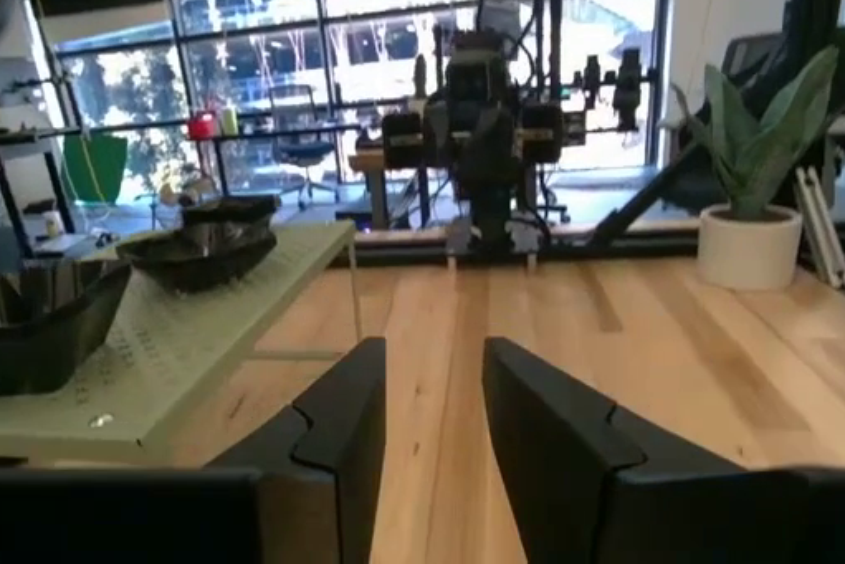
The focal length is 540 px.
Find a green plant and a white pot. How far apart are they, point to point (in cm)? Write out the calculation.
Green plant: at (758, 148), depth: about 54.1 cm
White pot: at (746, 250), depth: about 57.1 cm
Offset across the image: about 10.4 cm
Depth offset = 57.1 - 54.1 = 3.0 cm
Total distance = sqrt(offset across the image^2 + depth offset^2) = sqrt(10.4^2 + 3.0^2) = 10.8 cm
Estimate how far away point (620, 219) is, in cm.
70.0
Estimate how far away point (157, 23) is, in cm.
436.7
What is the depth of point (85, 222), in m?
4.679
